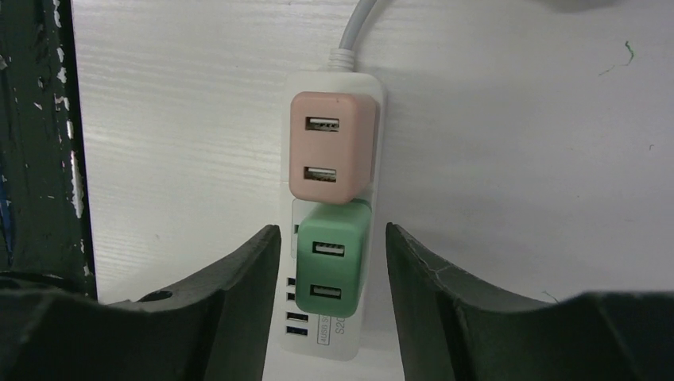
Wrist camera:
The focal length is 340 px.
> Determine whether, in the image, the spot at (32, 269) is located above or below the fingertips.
below
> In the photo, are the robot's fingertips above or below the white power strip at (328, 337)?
above
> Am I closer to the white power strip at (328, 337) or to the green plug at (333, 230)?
the green plug
